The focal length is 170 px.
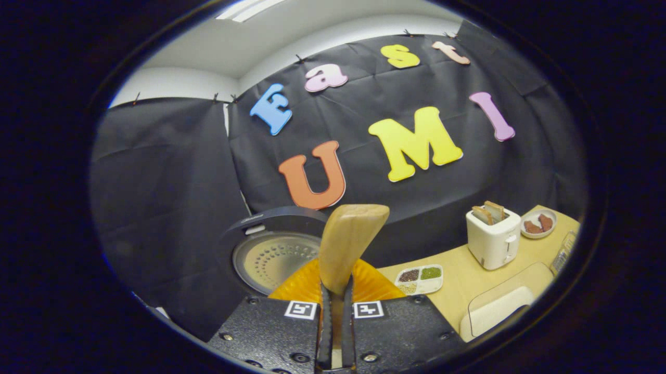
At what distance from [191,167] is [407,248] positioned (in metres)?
1.078

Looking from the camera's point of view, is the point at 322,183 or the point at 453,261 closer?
the point at 453,261

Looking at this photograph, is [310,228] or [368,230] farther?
[310,228]

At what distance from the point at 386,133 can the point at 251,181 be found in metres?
0.700

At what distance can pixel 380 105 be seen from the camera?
66.2 cm

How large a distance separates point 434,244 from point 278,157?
87.0cm

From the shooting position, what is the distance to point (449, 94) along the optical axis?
536 millimetres

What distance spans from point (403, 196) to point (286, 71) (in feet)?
3.550

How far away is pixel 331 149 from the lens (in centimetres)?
72.9

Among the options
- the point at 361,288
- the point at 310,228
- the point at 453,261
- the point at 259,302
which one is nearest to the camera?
the point at 259,302

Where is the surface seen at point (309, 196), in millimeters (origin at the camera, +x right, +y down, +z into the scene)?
(-111, 33, 753)

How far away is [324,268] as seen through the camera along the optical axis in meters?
0.092

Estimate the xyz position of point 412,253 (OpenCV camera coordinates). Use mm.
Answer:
(333, 303, 604)

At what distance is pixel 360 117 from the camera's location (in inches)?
27.39

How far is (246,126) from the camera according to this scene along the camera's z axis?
826mm

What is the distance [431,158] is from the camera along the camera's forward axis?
59.7cm

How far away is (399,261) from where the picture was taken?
2.019 feet

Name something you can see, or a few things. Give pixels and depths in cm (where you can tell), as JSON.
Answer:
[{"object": "wooden spoon", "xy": [348, 244], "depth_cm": 8.8}, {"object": "small plate", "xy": [538, 223]}, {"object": "white toaster", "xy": [491, 236]}]
